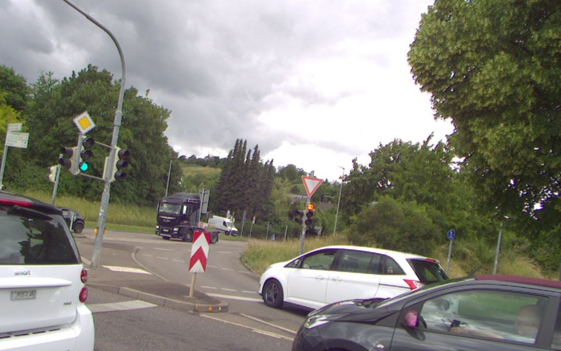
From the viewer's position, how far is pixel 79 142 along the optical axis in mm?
53633

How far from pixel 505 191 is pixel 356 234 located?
47.6 ft

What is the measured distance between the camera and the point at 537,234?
41.7ft

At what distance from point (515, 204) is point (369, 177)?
32.3 m

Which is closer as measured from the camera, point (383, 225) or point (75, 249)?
point (75, 249)

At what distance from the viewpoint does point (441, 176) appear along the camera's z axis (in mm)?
35532

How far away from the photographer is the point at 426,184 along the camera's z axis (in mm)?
34843

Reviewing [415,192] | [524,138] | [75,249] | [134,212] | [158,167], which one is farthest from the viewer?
[158,167]

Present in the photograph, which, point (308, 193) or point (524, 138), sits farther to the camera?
point (308, 193)

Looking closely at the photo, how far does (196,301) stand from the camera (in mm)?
8489

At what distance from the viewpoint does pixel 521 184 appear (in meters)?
12.0

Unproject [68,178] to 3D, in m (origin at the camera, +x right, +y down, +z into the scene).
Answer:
(-24.07, 0.21, 52.05)

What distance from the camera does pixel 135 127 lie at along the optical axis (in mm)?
59298

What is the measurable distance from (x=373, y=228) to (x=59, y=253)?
25654mm

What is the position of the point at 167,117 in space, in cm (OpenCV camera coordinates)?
(-1499, -734, 6249)

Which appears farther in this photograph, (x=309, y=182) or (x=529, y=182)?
(x=309, y=182)

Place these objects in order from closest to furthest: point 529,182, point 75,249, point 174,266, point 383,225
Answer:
point 75,249, point 529,182, point 174,266, point 383,225

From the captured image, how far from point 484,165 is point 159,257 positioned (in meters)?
12.5

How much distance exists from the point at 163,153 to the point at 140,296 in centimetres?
6533

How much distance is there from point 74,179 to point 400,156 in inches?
1389

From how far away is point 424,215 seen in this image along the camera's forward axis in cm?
2860

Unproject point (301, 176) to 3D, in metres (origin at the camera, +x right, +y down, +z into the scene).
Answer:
(0.73, 0.06, 17.89)

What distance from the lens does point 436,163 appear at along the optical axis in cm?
3534
